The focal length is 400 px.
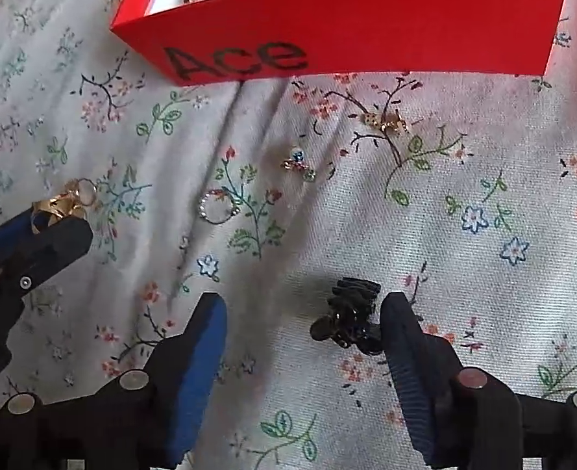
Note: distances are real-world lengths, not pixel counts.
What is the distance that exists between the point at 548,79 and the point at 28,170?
29.7cm

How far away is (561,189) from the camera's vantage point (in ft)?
0.375

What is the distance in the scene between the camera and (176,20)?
136 millimetres

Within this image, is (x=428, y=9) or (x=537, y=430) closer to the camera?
(x=537, y=430)

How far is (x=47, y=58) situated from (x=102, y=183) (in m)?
0.156

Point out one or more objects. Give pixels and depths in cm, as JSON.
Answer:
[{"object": "red box", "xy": [382, 22], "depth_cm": 12.0}, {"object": "black hair clip", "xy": [346, 314], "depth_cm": 12.3}]

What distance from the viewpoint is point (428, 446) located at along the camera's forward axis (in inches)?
2.72

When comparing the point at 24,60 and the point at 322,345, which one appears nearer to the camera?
the point at 322,345

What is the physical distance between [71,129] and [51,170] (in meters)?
0.029

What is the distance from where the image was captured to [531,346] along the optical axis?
11.1 cm

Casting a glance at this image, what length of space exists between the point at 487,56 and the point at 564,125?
39 millimetres

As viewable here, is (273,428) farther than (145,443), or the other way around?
(273,428)

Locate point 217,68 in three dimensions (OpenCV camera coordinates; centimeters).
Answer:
(-3.4, -7.7, 17.2)

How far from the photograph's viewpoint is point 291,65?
0.525 feet

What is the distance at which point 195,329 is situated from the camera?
9.9cm

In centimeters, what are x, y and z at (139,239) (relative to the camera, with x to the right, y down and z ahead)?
(-7.2, 0.3, 18.4)

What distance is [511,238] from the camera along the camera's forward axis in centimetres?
12.0

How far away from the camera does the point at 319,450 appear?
123 millimetres
